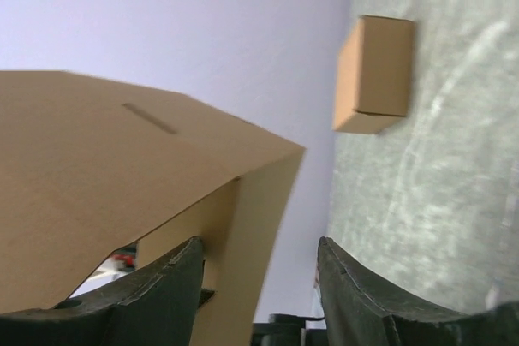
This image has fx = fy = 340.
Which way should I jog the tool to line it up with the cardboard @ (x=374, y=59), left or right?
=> Right.
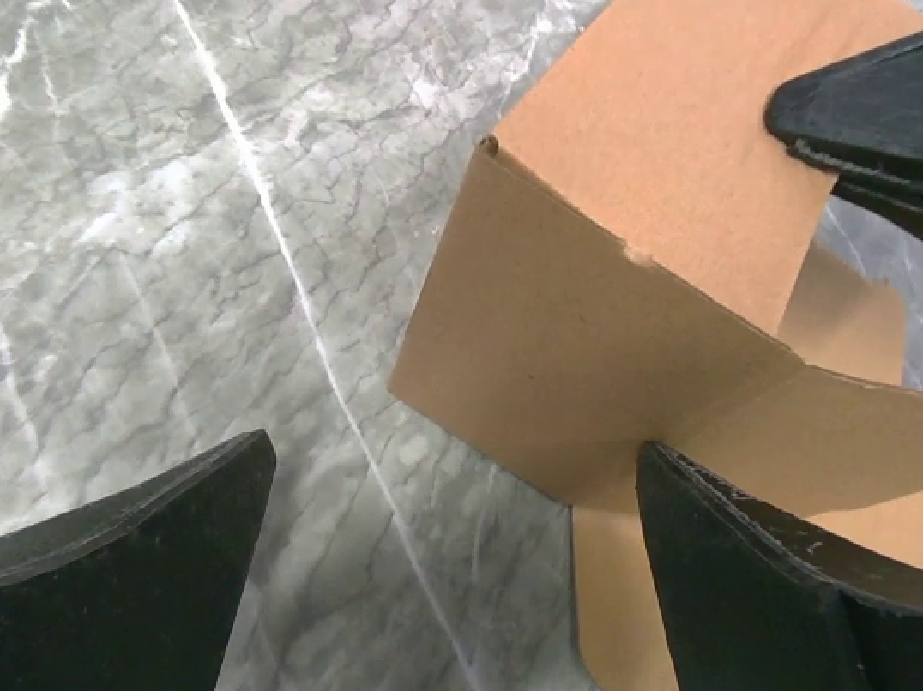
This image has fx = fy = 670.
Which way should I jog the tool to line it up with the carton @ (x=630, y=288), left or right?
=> Right.
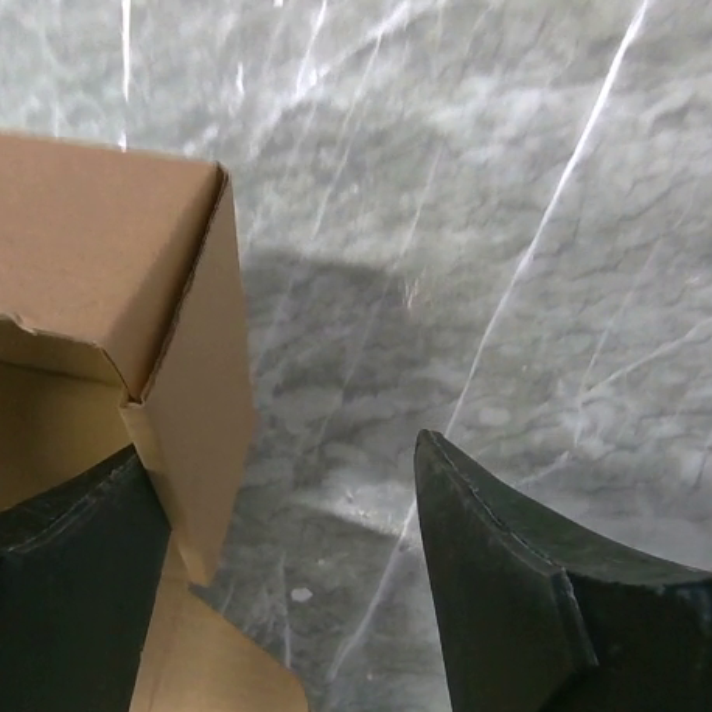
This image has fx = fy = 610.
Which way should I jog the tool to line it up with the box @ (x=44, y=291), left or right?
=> Left.
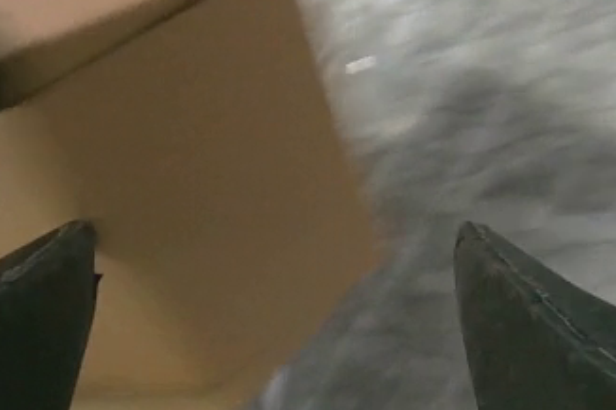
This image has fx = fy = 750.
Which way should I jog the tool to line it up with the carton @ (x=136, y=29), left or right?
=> Left.
